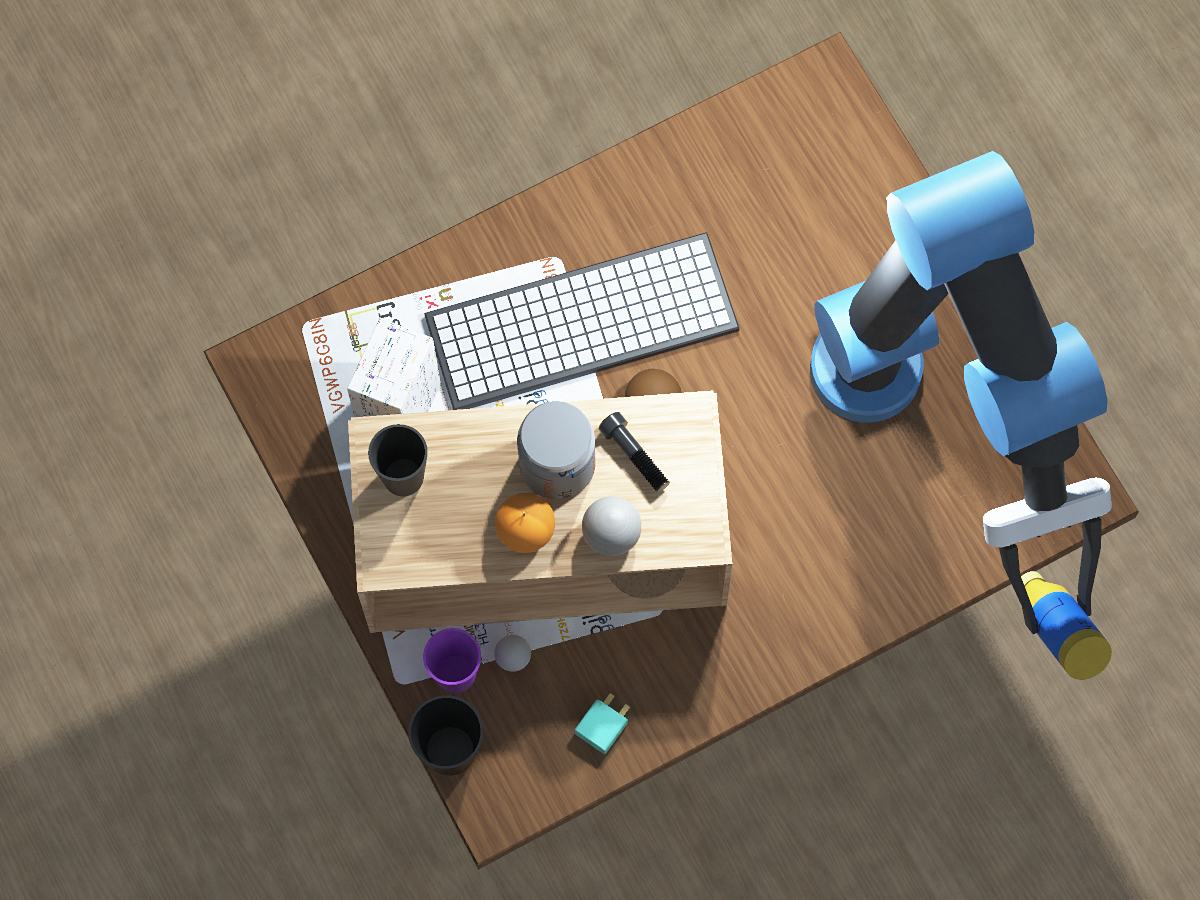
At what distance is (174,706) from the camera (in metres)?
4.49

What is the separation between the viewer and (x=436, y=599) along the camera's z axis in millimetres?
3570

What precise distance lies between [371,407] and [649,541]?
0.37 metres

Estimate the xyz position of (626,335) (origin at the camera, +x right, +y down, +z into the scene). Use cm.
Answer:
(3.2, -13.8, 365.8)

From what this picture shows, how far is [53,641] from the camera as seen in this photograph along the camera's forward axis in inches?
177.95

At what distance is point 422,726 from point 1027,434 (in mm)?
833

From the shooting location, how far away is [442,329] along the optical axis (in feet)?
12.01

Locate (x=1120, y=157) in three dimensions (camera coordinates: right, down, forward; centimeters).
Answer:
(81.1, -45.6, 474.6)

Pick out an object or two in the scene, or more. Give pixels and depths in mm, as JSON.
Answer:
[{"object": "plug", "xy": [602, 724], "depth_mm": 3508}, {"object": "ball", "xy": [611, 526], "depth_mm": 3345}]

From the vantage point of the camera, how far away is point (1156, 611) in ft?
14.84

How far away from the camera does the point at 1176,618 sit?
4.52 m

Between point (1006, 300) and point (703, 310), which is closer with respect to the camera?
point (1006, 300)

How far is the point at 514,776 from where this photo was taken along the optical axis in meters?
3.51

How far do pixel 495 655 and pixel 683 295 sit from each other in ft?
1.64

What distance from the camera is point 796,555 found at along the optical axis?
3.59m

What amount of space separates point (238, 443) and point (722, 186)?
3.818 feet

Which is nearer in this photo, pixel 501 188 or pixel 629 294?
pixel 629 294

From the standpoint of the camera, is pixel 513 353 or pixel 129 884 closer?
pixel 513 353
